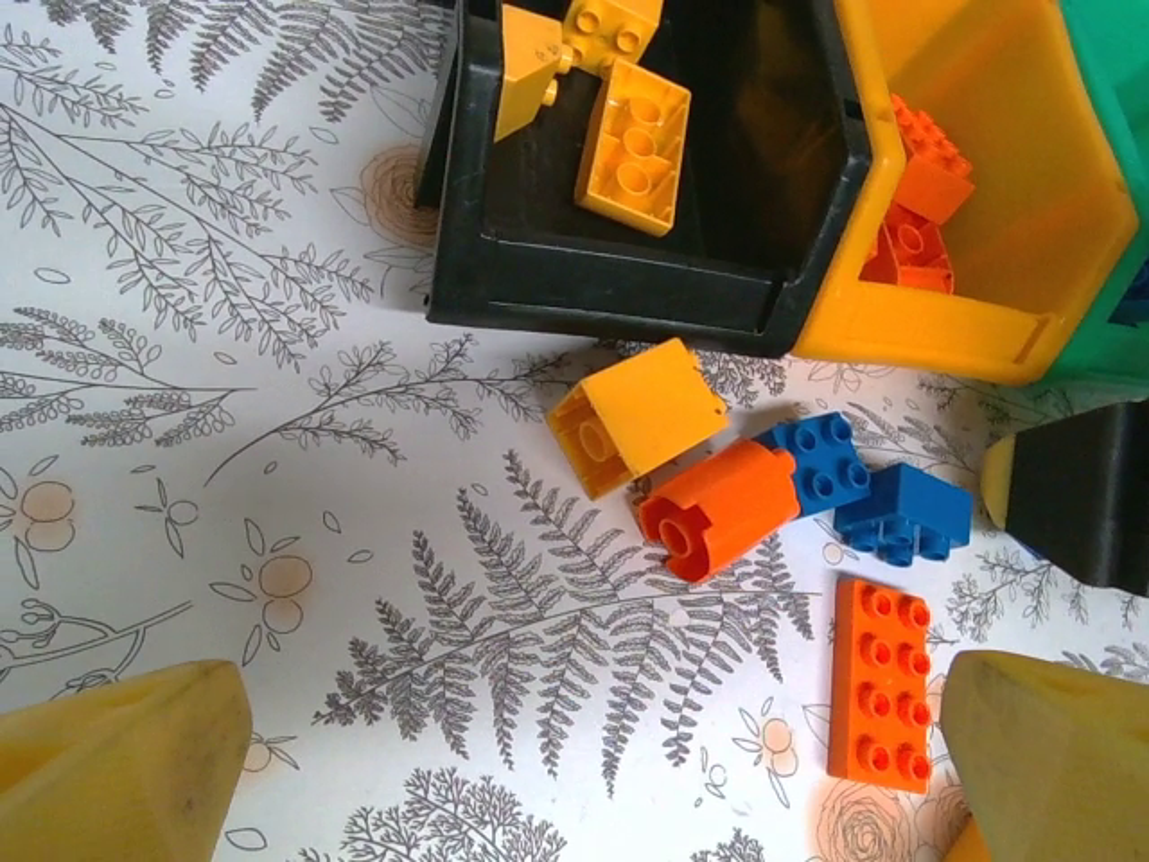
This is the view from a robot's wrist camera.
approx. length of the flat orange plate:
6.2 centimeters
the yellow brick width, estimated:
3.2 centimeters
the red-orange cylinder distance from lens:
20.2 centimeters
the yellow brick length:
4.9 centimeters
